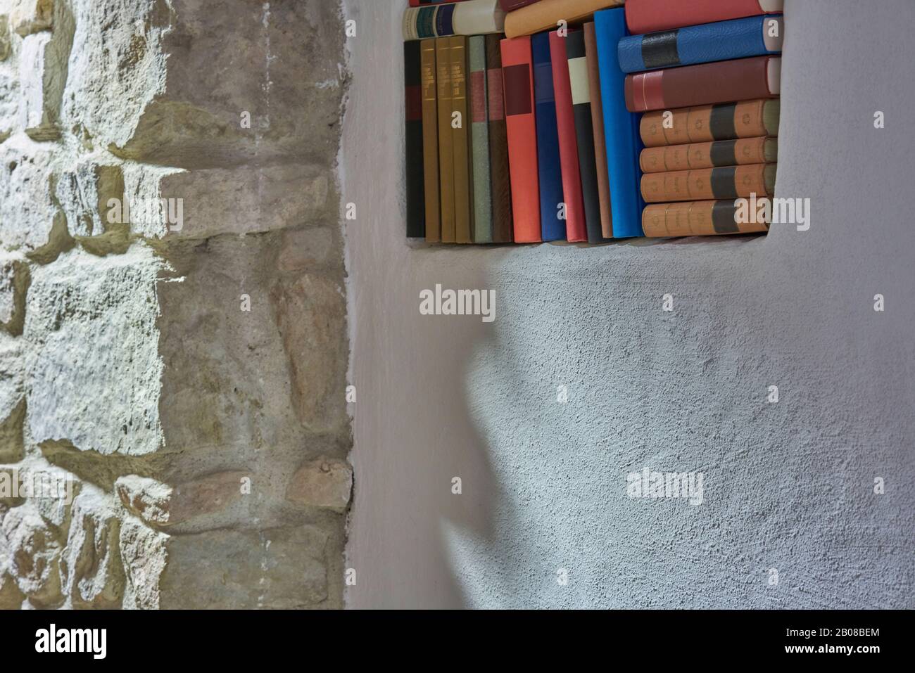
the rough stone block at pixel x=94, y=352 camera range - 1.6 m.
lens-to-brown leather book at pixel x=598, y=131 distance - 1.4 m.
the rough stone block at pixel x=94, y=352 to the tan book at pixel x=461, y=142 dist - 0.5 m.
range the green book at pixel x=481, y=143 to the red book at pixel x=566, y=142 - 0.1 m.
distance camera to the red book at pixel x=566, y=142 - 1.4 m.
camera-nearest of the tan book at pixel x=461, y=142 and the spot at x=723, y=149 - The spot at x=723, y=149.
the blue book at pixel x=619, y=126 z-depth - 1.4 m.
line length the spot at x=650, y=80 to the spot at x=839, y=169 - 0.2 m.
